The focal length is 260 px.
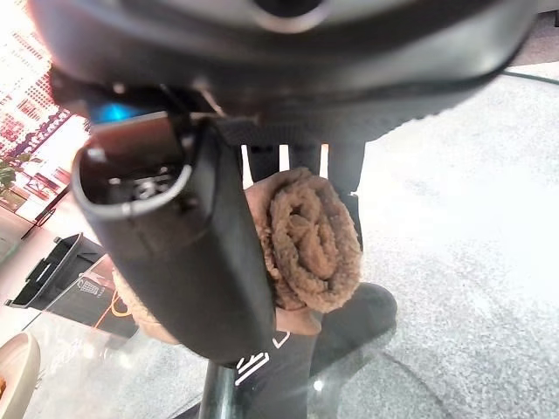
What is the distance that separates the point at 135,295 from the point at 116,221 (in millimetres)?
28

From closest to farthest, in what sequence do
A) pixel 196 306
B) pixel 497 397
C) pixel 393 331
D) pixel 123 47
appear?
pixel 123 47 → pixel 196 306 → pixel 497 397 → pixel 393 331

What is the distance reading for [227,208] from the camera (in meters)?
0.070

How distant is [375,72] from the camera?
0.051 m

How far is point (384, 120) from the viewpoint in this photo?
0.206 feet

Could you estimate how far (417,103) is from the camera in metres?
0.058

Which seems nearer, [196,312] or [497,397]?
[196,312]

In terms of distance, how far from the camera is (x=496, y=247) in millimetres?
432

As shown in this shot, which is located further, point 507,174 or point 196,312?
point 507,174

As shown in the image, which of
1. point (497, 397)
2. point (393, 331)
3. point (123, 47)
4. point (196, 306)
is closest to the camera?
point (123, 47)

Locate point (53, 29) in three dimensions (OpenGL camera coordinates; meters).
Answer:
(-0.037, 0.031, -0.043)

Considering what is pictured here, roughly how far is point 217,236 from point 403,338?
457 mm

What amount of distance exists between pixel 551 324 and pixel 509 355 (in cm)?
7.0

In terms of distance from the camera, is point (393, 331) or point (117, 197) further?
point (393, 331)

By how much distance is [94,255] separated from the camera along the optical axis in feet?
2.553

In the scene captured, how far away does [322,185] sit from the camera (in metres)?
0.088

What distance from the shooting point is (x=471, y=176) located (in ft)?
1.768

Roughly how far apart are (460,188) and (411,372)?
36.5 centimetres

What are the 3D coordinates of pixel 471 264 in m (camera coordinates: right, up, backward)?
(0.321, -0.080, -0.435)

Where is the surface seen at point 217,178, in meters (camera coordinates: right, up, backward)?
(-0.015, 0.010, -0.066)

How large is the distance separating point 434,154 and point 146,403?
0.823 metres

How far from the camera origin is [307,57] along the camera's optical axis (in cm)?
4.7

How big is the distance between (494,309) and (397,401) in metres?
0.196
